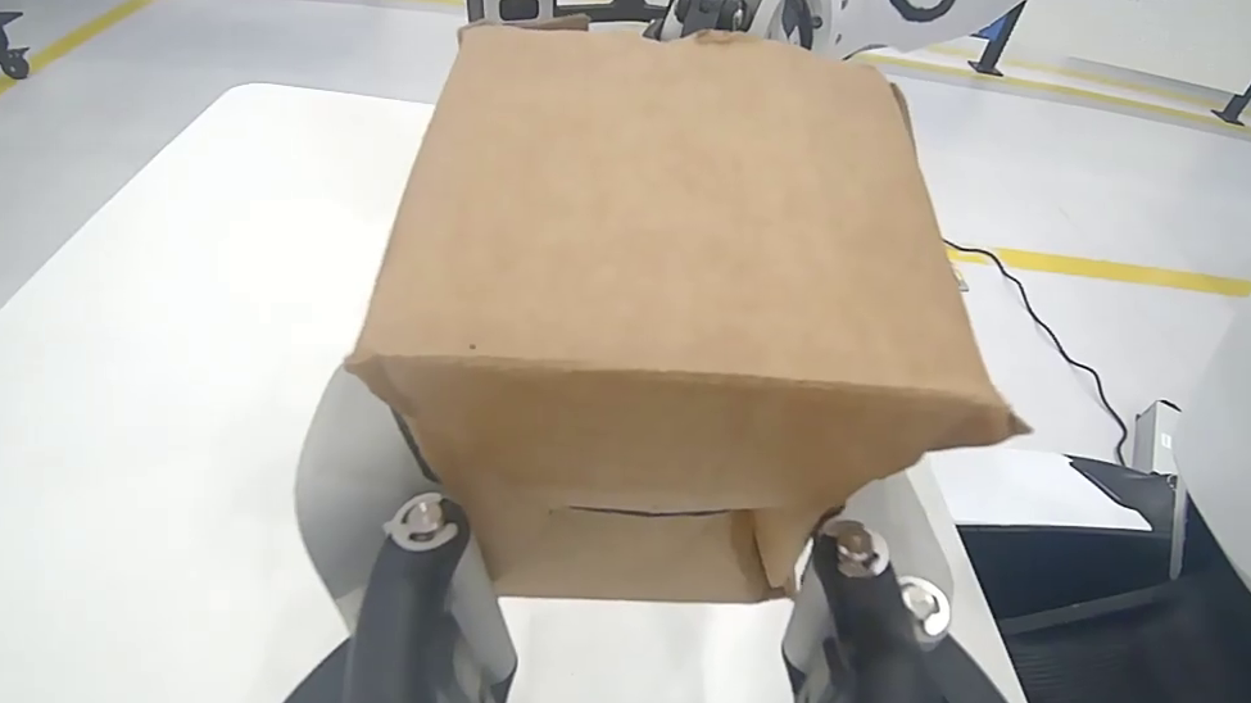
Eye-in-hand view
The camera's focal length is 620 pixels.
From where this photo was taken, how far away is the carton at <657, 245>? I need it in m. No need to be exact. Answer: Around 0.08 m.
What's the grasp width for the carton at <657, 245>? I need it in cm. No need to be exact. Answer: That'd be about 7 cm.
